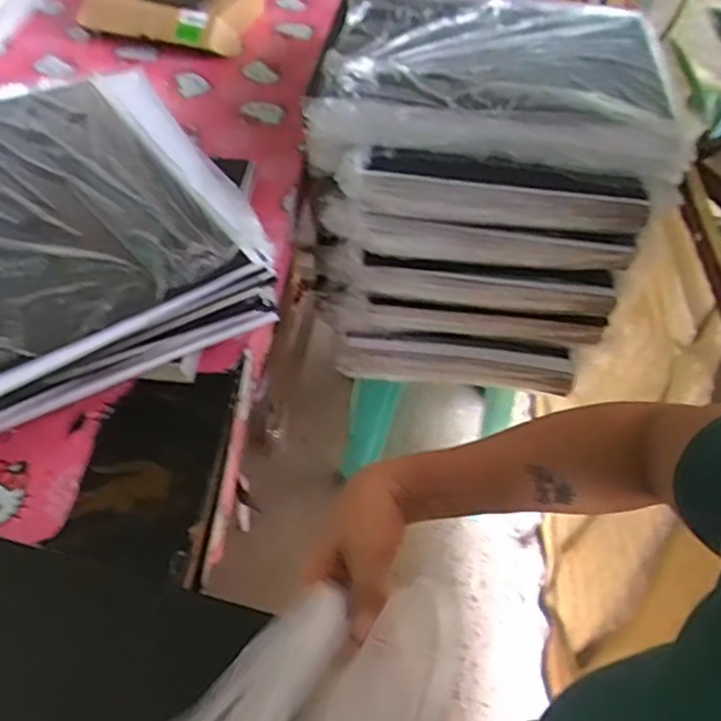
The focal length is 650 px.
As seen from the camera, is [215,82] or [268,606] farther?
[268,606]

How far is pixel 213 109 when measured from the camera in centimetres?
114.7

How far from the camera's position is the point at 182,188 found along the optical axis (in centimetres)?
81.1

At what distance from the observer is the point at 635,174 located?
0.91 metres

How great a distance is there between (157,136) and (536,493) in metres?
0.69

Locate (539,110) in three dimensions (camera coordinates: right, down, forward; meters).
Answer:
(0.249, -0.348, 0.894)

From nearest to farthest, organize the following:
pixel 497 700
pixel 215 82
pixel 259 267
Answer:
pixel 259 267
pixel 215 82
pixel 497 700

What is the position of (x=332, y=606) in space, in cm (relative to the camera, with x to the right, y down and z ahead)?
(-1.7, 14.7, 39.3)

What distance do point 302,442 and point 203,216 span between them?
110.6 cm

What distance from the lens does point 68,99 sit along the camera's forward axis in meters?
0.94

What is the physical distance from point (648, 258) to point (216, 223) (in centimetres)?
64.3

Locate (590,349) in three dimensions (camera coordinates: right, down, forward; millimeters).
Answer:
(409, -20, 1152)

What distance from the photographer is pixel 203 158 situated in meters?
0.85

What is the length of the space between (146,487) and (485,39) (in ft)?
2.90

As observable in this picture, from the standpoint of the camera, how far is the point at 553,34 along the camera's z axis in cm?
113.7

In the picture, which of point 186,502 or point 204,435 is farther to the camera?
point 204,435

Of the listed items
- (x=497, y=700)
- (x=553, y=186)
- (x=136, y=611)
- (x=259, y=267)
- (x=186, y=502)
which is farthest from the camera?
(x=497, y=700)

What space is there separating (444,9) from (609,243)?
1.739 ft

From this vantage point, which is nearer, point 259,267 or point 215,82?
point 259,267

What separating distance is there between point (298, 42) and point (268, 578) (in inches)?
44.94

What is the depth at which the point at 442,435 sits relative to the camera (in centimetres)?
190.7

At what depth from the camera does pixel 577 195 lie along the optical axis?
0.88 metres

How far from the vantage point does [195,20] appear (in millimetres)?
1221
